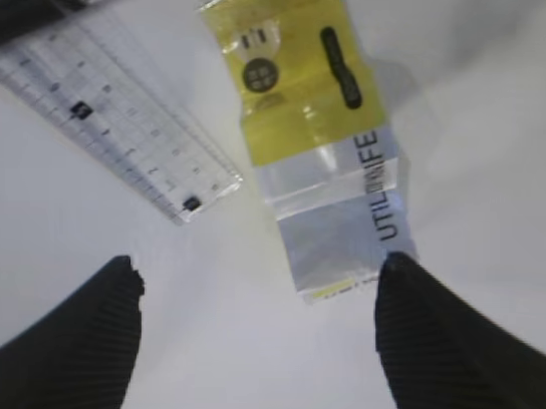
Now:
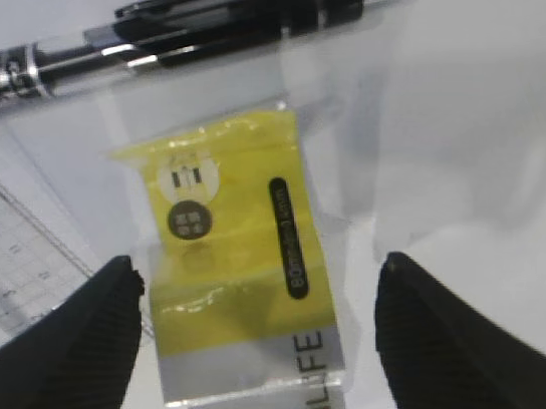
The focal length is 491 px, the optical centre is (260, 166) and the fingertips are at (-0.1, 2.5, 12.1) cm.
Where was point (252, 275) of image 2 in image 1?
[316, 98]
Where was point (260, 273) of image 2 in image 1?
[322, 96]
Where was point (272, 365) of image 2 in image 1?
[340, 161]
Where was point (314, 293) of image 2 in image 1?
[367, 103]
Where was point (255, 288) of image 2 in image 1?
[320, 108]
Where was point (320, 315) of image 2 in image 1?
[373, 118]
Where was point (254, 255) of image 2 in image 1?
[315, 87]
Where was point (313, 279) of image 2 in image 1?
[365, 93]
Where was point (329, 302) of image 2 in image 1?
[380, 107]
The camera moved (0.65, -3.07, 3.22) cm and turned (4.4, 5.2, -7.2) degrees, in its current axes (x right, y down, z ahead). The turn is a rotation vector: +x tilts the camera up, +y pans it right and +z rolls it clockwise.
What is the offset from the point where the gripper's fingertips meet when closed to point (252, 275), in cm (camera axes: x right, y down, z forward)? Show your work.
Match in image 1: (316, 98)
Lens distortion: small
With the camera's turn undone = (316, 98) rotated by (-4.4, -5.2, 7.2) degrees = (277, 141)
Shift in y = 141 - 275 = -134 px
Pixels from centre = 141 - 166 = -25 px
Depth = (focal length * move down - pixels from centre * move ahead) / shift = (491 * (-3.07) - (-25) * 3.22) / (-134) = (-1507.37 - (-80.5)) / (-134) = -1426.87 / (-134) = 10.6 cm
Right of the camera = (x - centre x) * depth / focal length = (252 - 260) * 10.6 / 491 = -0.2 cm
Down from the camera = (y - centre y) * depth / focal length = (275 - 166) * 10.6 / 491 = 2.4 cm
Offset = (right, down, depth) - fingertips = (-0.2, 2.4, 10.6) - (-0.1, 2.5, 12.1) = (-0.1, -0.1, -1.5) cm
Would closing now pinch that exact spot? yes
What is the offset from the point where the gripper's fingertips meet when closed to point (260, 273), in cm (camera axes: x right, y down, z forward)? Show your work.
Match in image 1: (322, 96)
Lens distortion: small
With the camera's turn undone = (322, 96) rotated by (-4.4, -5.2, 7.2) degrees = (283, 140)
Shift in y = 140 - 273 = -133 px
Pixels from centre = 140 - 166 = -26 px
Depth = (focal length * move down - pixels from centre * move ahead) / shift = (491 * (-3.07) - (-26) * 3.22) / (-133) = (-1507.37 - (-83.72)) / (-133) = -1423.65 / (-133) = 10.7 cm
Right of the camera = (x - centre x) * depth / focal length = (260 - 260) * 10.7 / 491 = 0.0 cm
Down from the camera = (y - centre y) * depth / focal length = (273 - 166) * 10.7 / 491 = 2.3 cm
Offset = (right, down, depth) - fingertips = (0.0, 2.3, 10.7) - (-0.1, 2.5, 12.1) = (0.1, -0.2, -1.4) cm
Would closing now pinch that exact spot? yes
